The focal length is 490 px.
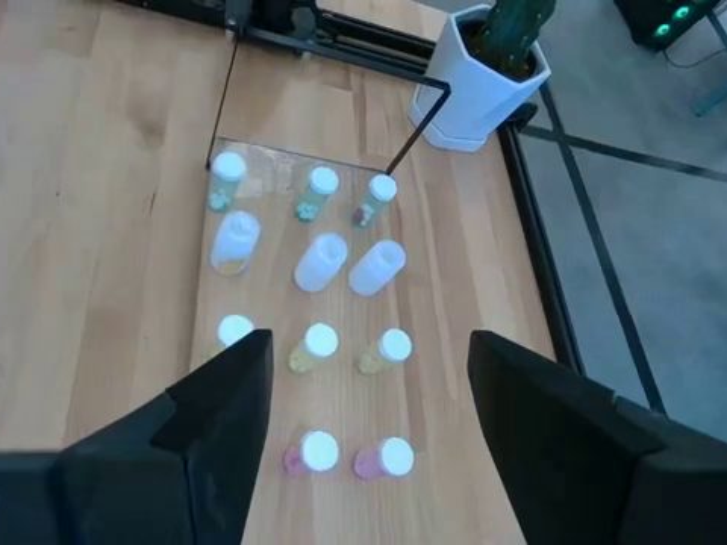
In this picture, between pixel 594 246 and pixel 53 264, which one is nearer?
pixel 53 264

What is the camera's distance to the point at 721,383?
211.5 centimetres

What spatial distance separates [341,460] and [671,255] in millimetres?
2477

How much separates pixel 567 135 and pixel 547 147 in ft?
0.66

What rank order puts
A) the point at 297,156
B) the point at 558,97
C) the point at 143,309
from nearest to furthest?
the point at 143,309, the point at 297,156, the point at 558,97

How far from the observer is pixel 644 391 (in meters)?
1.92

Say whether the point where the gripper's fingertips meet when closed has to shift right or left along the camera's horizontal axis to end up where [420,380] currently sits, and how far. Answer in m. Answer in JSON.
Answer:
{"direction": "right", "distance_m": 0.057}

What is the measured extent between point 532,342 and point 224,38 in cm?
55.3

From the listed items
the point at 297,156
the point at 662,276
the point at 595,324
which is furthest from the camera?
the point at 662,276

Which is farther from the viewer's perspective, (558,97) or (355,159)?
(558,97)

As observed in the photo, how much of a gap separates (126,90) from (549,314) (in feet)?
1.89

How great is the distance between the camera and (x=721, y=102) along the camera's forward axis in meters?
3.32

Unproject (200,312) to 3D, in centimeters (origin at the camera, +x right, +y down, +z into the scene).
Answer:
(-14.1, 3.5, 41.5)

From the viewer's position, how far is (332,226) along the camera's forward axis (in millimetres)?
514

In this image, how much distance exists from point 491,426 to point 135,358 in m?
0.39

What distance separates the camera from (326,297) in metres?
0.47

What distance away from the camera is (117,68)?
544 millimetres

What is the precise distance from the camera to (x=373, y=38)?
74.1 centimetres

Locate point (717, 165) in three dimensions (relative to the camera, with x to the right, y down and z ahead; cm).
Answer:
(204.0, -61.9, 299.7)

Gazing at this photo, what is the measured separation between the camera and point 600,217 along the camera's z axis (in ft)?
7.62

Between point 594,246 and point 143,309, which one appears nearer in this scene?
point 143,309

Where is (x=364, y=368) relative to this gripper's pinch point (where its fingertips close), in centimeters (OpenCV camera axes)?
(-0.2, 6.8, 33.4)

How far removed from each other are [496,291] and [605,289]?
1.69 m

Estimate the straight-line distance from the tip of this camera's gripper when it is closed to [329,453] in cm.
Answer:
26.0

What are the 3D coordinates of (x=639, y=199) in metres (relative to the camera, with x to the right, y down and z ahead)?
(1.349, -0.361, 2.515)

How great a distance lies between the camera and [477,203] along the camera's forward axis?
68.5 centimetres

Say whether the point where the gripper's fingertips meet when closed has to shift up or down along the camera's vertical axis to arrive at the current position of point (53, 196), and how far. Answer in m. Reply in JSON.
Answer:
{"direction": "up", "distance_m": 0.092}
